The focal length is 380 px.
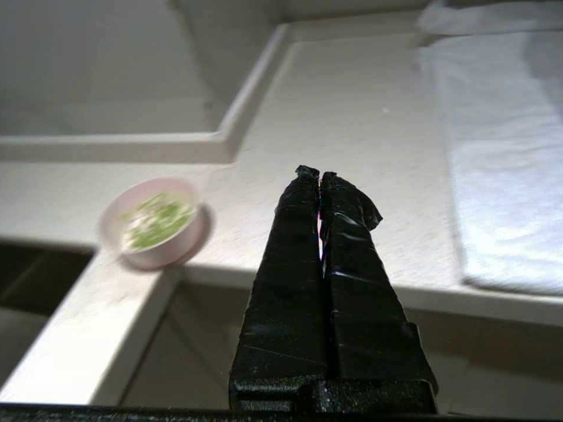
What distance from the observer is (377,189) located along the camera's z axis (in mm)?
441

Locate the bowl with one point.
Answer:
(152,223)

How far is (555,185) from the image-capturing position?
39.0cm

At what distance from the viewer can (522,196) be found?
388mm

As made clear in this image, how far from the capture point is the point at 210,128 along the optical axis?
1.820 feet

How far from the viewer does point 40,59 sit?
1.800ft

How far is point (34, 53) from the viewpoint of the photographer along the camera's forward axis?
542 mm

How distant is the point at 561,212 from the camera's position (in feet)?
1.21
